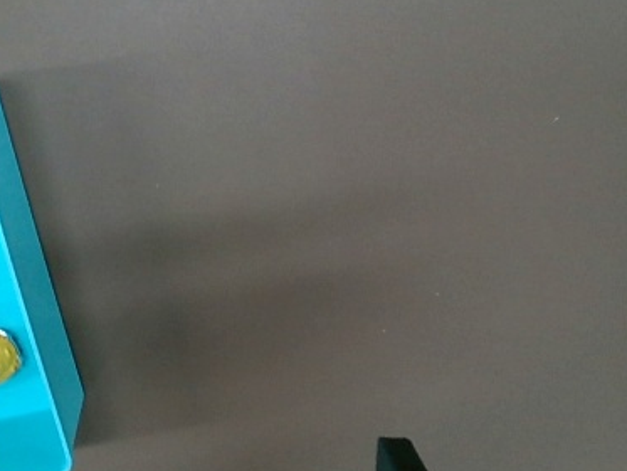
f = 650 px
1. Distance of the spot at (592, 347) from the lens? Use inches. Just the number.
25.1
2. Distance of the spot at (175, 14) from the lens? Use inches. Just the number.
19.9
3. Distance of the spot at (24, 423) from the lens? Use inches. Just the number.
22.0
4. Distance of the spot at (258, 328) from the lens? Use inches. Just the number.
23.0
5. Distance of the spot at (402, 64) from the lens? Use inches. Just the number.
21.4
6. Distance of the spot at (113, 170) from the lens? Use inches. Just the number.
20.8
